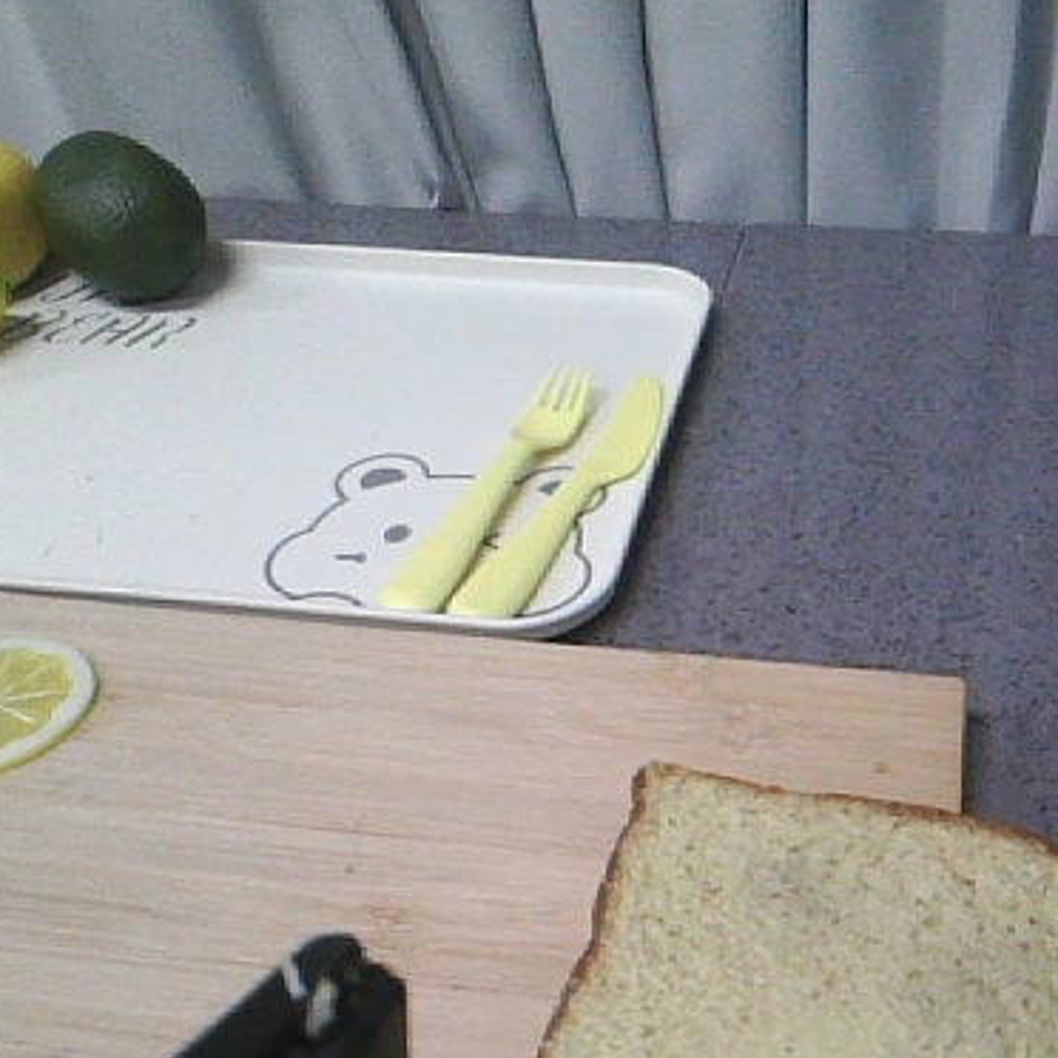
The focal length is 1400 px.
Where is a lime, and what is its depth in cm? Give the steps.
Position in the image: (120, 211)
Endpoints: (81, 272), (158, 157)
Size in pixels = sqrt((158 - 81)^2 + (272 - 157)^2) = 138 px
Actual size ≈ 6.1 cm
Depth = focal length * actual size / size in pixels = 1400 * 6.1 / 138 = 61.9 cm
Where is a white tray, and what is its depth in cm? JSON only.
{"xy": [240, 445], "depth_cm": 55.6}
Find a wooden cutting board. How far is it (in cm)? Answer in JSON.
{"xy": [280, 780], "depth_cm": 40.1}
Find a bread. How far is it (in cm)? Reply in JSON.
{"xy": [829, 1028], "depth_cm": 31.9}
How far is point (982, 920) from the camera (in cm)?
34.0
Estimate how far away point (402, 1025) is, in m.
0.119
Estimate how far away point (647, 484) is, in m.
0.521
